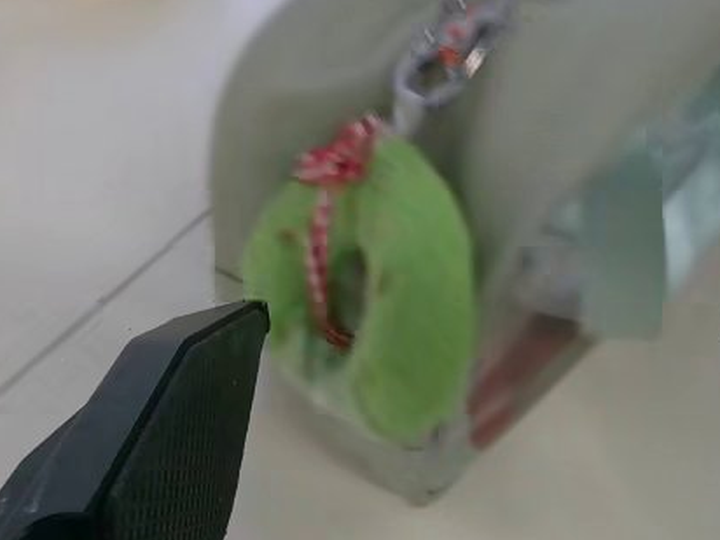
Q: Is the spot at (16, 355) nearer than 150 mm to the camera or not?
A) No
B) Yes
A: A
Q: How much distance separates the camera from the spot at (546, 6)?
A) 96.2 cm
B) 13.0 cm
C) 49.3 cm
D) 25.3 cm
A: B
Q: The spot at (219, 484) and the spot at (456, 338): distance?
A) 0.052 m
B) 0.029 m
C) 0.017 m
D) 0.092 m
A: A
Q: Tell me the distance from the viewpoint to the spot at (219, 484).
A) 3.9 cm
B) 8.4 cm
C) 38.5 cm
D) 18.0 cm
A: B
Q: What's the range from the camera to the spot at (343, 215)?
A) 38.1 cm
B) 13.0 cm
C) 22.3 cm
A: B
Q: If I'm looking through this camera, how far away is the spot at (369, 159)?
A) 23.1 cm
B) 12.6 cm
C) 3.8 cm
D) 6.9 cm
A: B
